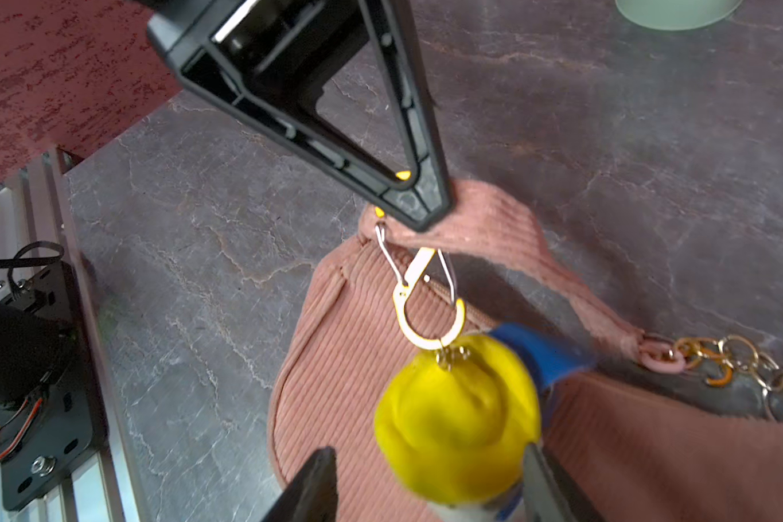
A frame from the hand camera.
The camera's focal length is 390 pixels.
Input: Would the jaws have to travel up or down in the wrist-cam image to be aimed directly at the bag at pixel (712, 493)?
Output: down
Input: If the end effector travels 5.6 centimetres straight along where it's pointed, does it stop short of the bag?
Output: no
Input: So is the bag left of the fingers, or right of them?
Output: right
